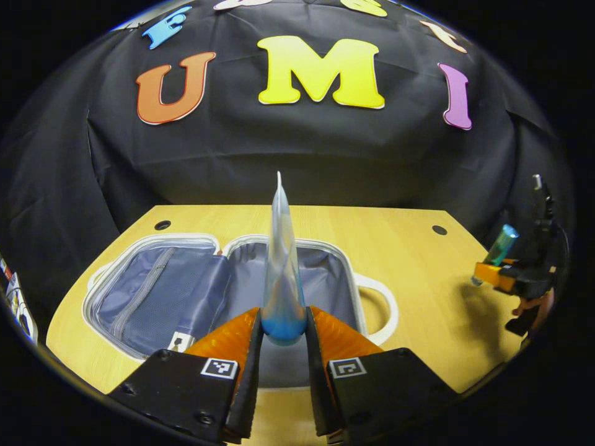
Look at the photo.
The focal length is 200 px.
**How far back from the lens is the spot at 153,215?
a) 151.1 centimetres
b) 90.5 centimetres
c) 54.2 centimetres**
c

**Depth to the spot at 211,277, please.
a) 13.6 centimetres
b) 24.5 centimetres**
b

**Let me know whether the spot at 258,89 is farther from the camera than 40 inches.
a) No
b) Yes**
a

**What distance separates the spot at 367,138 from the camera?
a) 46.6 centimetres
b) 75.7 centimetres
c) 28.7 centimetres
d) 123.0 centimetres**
a

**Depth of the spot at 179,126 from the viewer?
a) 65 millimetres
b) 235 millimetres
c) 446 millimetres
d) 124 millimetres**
c

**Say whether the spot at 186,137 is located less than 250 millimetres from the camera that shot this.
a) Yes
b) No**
b

